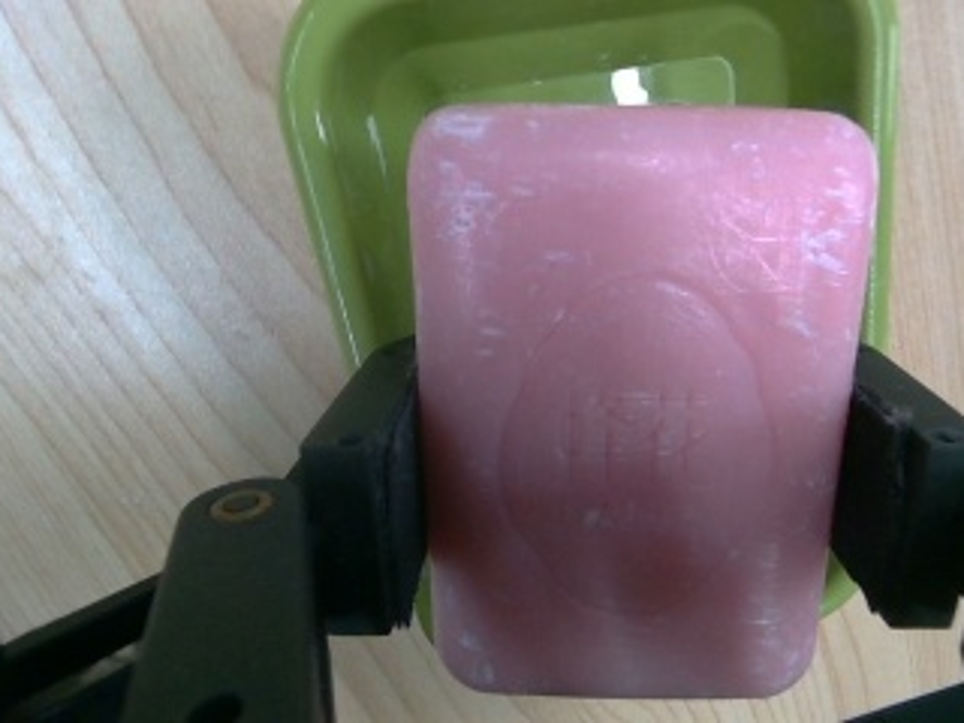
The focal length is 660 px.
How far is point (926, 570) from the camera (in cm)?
7.3
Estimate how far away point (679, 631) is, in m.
0.083
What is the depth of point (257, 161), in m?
0.127
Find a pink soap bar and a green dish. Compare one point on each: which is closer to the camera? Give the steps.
Pink soap bar: pixel (640, 236), depth ≈ 6.9 cm
Green dish: pixel (387, 58), depth ≈ 10.5 cm
Compare the depths: 6.9 < 10.5
Closer to the camera: pink soap bar
